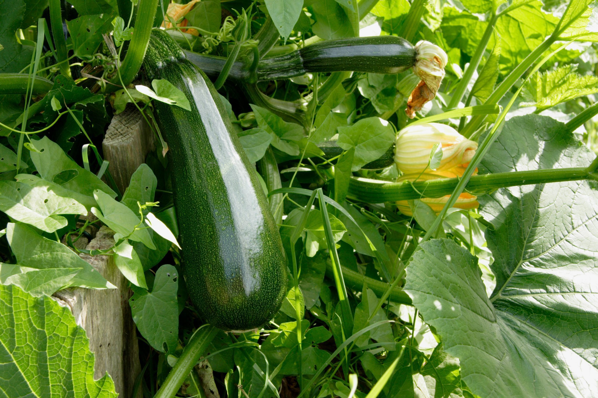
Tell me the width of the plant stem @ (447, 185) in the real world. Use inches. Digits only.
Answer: 0.7
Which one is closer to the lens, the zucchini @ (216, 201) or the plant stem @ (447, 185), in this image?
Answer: zucchini
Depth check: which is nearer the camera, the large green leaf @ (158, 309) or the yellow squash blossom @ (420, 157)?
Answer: large green leaf
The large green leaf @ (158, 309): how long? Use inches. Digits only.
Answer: 2.5
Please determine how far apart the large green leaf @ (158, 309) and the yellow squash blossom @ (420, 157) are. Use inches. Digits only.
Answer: 12.0
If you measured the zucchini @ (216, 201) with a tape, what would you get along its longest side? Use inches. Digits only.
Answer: 9.9
